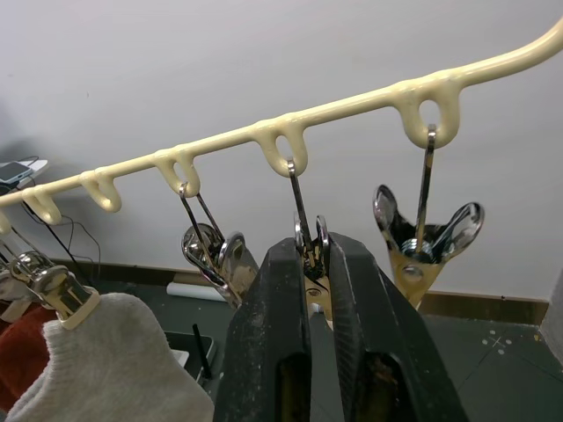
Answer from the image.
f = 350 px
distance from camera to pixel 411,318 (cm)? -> 6.7 cm
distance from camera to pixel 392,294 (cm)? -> 7.2 cm
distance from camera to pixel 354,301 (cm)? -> 7.0 cm
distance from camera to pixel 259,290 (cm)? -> 7.3 cm
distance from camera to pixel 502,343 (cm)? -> 92.3 cm
